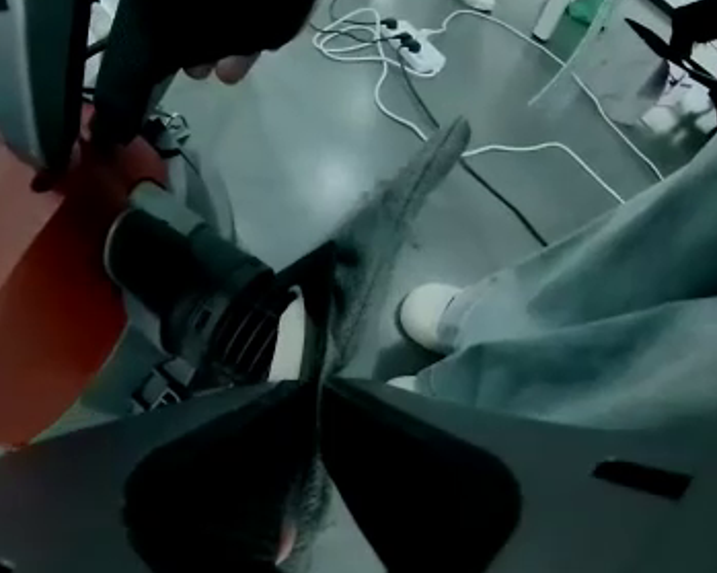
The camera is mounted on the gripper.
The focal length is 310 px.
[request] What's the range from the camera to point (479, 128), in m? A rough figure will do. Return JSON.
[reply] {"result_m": 0.72}
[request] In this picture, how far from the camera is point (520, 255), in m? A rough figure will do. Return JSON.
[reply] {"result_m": 0.65}
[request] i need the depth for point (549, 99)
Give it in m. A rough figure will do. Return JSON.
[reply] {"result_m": 0.79}
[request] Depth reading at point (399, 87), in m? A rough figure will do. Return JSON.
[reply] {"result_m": 0.72}
